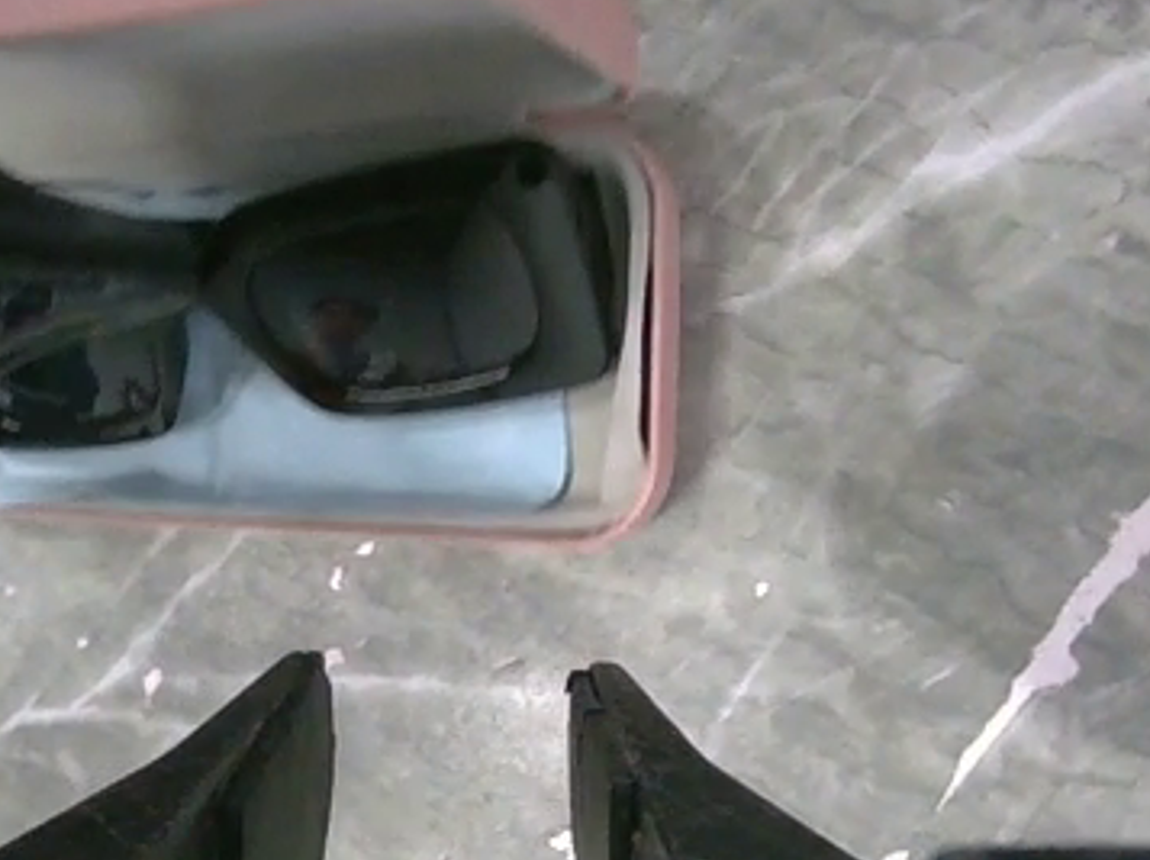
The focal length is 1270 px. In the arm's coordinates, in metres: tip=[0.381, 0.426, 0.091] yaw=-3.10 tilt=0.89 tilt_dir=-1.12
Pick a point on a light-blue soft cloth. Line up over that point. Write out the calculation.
Light-blue soft cloth: pixel (249, 446)
Spot straight below the gripper: (677, 596)
Error right in the image ≈ -0.088 m
Error up in the image ≈ 0.025 m
Image right, in the arm's axes = (cos(yaw), sin(yaw)) = (cos(-3.10), sin(-3.10)) = (-0.999, -0.042)
Image up, in the arm's axes = (-sin(yaw), cos(yaw)) = (0.042, -0.999)
Move = error right × image right + error up × image up = -0.088 × (-0.999, -0.042) + 0.025 × (0.042, -0.999) = (0.089, -0.021) m
Goal = tip + move = (0.381, 0.426) + (0.089, -0.021) = (0.470, 0.405) m
Length of the move = √(0.089² + (-0.021)²) = 0.091 m
Already lined up (within 0.02 m)? 0.091 ≥ 0.02, so no
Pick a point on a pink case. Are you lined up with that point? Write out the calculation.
Pink case: pixel (220, 43)
Spot straight below the gripper: (677, 596)
Error right in the image ≈ -0.036 m
Error up in the image ≈ 0.078 m
Image right, in the arm's axes = (cos(yaw), sin(yaw)) = (cos(-3.10), sin(-3.10)) = (-0.999, -0.042)
Image up, in the arm's axes = (-sin(yaw), cos(yaw)) = (0.042, -0.999)
Move = error right × image right + error up × image up = -0.036 × (-0.999, -0.042) + 0.078 × (0.042, -0.999) = (0.039, -0.076) m
Goal = tip + move = (0.381, 0.426) + (0.039, -0.076) = (0.420, 0.350) m
Length of the move = √(0.039² + (-0.076)²) = 0.085 m
Lined up (within 0.02 m)? 0.085 ≥ 0.02, so no
